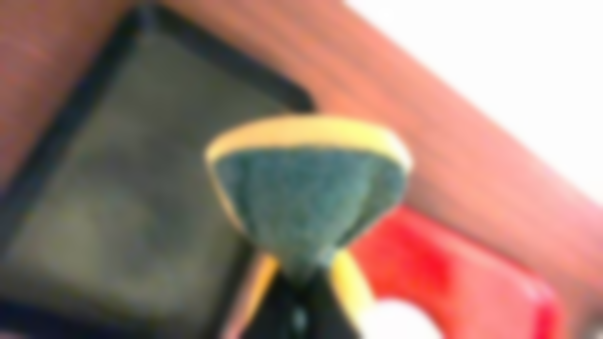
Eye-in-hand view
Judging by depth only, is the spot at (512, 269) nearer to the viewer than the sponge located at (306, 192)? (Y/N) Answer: N
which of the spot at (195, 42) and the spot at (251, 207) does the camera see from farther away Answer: spot at (195, 42)
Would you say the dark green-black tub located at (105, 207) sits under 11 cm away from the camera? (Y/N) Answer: N
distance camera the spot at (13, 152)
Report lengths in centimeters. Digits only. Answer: 24.4
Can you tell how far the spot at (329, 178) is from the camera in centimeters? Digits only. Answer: 7.5
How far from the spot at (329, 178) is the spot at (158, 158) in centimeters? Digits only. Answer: 24.9
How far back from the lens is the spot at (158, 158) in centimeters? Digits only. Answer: 28.1
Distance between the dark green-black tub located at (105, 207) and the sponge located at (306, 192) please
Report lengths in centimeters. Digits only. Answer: 25.2
